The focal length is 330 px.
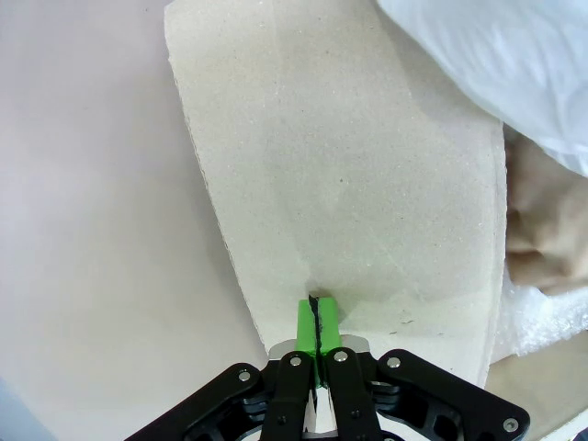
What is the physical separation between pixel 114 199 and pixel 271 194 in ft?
0.393

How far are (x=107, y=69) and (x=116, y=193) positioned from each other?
79 millimetres

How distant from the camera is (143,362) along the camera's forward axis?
243 mm

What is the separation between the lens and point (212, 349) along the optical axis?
0.786 feet

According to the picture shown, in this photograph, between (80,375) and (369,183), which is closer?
(369,183)

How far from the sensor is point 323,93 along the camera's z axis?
120mm

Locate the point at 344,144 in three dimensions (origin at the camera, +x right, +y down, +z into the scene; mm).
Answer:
(20, -31, 126)

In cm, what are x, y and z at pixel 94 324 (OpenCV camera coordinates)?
(-16.1, 8.2, 22.8)

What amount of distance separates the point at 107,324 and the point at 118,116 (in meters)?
0.160

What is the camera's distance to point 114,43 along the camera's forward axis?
0.520 feet

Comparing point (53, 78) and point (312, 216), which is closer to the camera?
point (312, 216)

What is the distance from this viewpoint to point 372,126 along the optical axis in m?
0.122

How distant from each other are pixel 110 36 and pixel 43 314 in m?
0.230

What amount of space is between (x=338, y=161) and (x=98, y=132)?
150 mm

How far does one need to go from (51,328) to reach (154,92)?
0.222 meters

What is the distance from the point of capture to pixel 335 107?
12.2 cm

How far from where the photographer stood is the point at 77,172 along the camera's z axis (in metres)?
0.185

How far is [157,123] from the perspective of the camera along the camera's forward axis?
17.9cm

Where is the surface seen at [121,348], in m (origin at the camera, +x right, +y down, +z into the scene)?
(-0.141, 0.103, 0.238)

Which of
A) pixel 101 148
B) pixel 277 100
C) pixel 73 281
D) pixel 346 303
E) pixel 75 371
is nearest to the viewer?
pixel 277 100

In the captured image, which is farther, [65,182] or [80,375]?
[80,375]

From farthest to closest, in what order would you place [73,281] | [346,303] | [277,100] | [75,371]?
[75,371], [73,281], [346,303], [277,100]

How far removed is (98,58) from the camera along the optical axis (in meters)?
0.160
